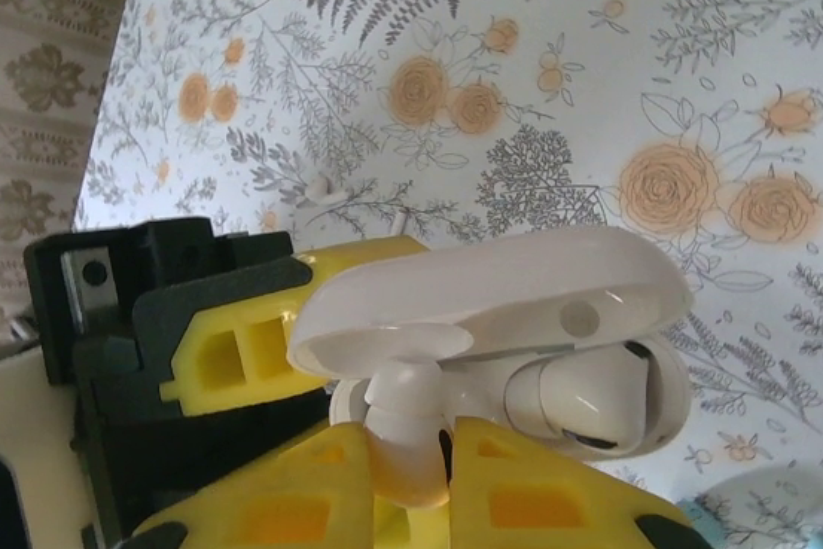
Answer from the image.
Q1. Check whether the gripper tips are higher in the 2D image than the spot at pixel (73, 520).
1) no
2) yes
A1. 2

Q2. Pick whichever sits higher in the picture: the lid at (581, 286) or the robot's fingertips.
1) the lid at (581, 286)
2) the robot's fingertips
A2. 1

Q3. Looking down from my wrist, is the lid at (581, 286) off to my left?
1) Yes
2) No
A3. 2

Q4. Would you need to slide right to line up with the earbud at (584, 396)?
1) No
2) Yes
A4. 2

